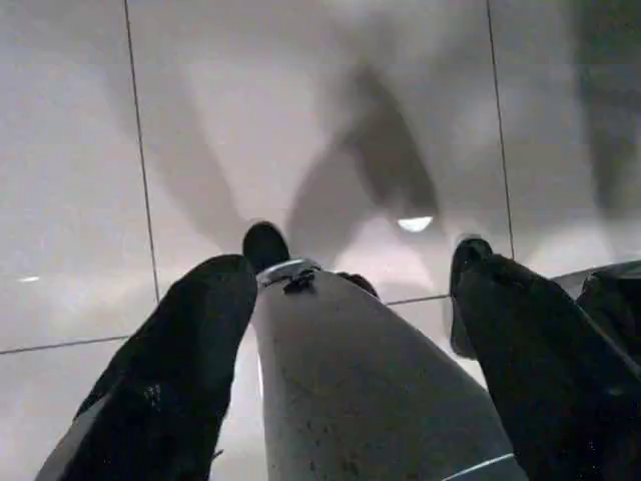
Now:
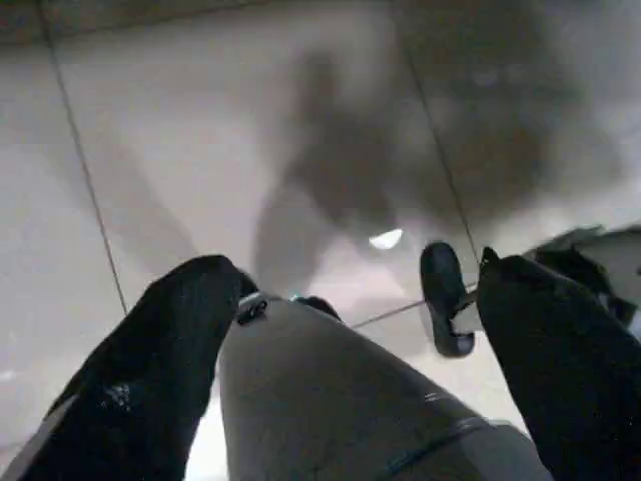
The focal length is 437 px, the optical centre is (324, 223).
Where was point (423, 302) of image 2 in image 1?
[448, 296]
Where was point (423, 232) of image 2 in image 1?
[464, 226]
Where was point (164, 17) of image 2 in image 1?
out of view
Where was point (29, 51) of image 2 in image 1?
out of view
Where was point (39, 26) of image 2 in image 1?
out of view
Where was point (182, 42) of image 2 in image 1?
out of view
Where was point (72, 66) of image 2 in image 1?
out of view
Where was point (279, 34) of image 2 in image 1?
out of view
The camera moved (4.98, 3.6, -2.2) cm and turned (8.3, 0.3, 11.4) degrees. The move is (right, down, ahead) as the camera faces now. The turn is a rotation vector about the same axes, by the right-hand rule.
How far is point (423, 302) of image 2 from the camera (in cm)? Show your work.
Same point in image 1: (448, 296)
Lens distortion: small
With the camera's turn undone = (448, 296) rotated by (-8.3, -0.3, -11.4) degrees = (468, 336)
Shift in x = 468 - 423 = 45 px
Pixels from centre = 468 - 324 = 144 px
Depth = (focal length * move right - pixels from centre * move ahead) / shift = (437 * 4.98 - 144 * (-2.2)) / 45 = (2176.26 - (-316.8)) / 45 = 2493.06 / 45 = 55.4 cm
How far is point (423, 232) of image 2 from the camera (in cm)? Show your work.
Same point in image 1: (464, 226)
Lens distortion: small
With the camera's turn undone = (464, 226) rotated by (-8.3, -0.3, -11.4) degrees = (467, 261)
Shift in x = 467 - 423 = 44 px
Pixels from centre = 467 - 324 = 143 px
Depth = (focal length * move right - pixels from centre * move ahead) / shift = (437 * 4.98 - 143 * (-2.2)) / 44 = (2176.26 - (-314.6)) / 44 = 2490.86 / 44 = 56.6 cm
